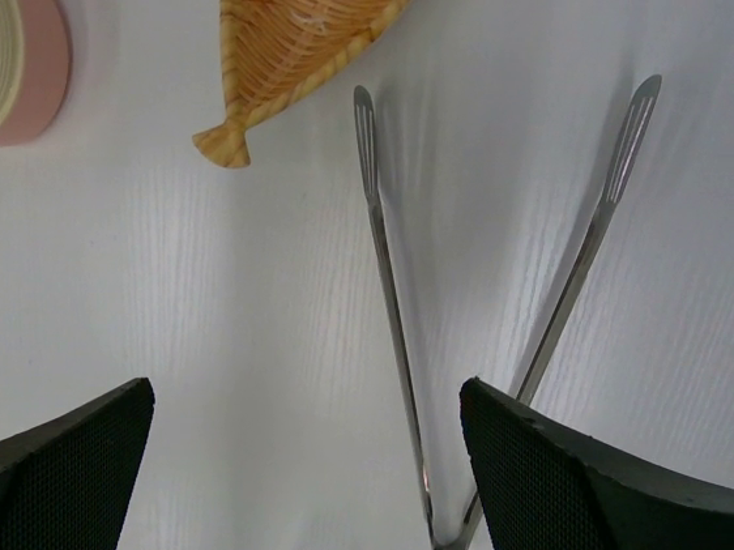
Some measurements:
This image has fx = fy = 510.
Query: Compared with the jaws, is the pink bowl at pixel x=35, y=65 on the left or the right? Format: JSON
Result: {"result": "left"}
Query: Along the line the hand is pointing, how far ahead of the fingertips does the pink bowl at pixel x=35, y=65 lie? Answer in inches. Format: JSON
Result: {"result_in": 8.5}
